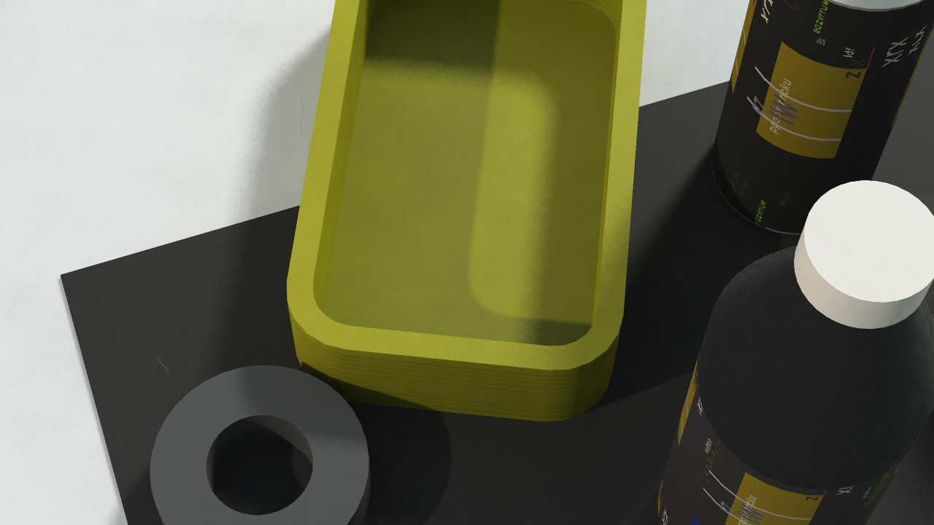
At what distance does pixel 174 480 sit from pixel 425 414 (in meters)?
0.08

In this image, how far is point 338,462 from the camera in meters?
0.54

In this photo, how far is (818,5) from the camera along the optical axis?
19.43 inches

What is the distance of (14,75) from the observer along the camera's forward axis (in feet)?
2.07

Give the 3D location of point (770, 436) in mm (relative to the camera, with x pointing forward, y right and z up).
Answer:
(429, 72, -41)

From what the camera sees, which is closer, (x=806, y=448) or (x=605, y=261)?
(x=806, y=448)

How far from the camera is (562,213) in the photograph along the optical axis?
603mm

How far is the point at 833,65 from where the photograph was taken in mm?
513

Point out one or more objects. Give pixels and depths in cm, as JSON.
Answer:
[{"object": "bottle", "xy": [811, 372], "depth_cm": 41.3}]

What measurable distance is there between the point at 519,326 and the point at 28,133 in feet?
0.60

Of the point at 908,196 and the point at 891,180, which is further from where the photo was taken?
the point at 891,180

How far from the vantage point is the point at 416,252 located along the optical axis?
59.6 centimetres

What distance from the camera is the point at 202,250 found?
1.964 ft

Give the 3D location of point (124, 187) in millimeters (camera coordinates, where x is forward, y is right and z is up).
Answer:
(611, -115, 25)

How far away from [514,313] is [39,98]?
0.602ft

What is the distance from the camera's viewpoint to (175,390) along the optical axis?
57.5 cm
